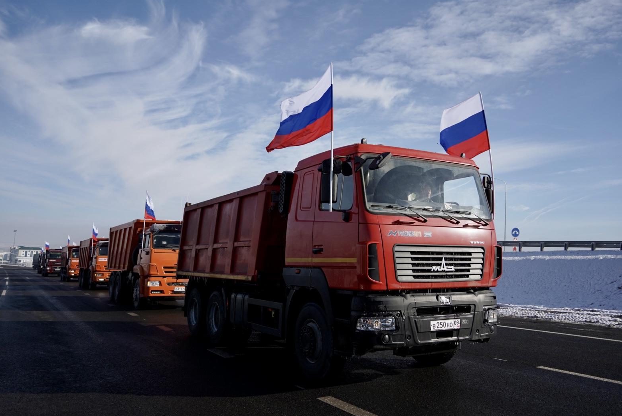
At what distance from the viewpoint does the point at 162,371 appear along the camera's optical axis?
653cm

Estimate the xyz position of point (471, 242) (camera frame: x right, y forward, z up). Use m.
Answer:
(1.95, 5.99, -0.43)

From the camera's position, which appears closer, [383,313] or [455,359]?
[383,313]

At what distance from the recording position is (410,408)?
15.9 feet

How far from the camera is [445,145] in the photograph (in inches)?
444

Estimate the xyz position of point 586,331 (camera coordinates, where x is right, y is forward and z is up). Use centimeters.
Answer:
(581, 1039, -260)

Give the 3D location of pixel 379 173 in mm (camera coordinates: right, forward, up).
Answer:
(812, 5843, 406)

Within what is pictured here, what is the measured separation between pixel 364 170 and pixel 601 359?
4641mm

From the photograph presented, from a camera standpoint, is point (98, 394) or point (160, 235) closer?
point (98, 394)

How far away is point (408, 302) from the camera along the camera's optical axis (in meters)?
5.38

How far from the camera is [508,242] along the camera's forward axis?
3359 cm

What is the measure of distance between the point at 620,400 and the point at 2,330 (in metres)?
10.7

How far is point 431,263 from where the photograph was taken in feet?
18.6

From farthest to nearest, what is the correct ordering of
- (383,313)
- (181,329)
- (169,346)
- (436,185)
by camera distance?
(181,329), (169,346), (436,185), (383,313)

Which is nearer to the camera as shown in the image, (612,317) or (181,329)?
(181,329)

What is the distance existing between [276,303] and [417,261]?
2280 millimetres

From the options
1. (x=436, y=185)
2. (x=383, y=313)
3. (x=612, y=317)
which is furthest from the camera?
(x=612, y=317)

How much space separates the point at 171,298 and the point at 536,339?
32.5 ft

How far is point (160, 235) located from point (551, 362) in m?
10.9

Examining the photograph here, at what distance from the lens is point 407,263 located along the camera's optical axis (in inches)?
217

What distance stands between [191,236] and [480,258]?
681cm

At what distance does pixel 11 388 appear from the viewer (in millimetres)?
5608

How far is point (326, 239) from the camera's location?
5990 millimetres
